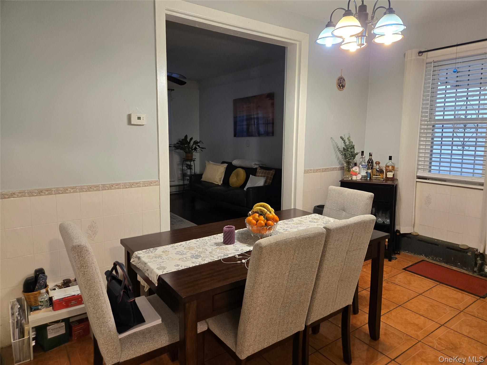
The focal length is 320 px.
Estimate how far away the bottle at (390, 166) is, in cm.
387.0
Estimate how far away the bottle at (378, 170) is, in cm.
403.2
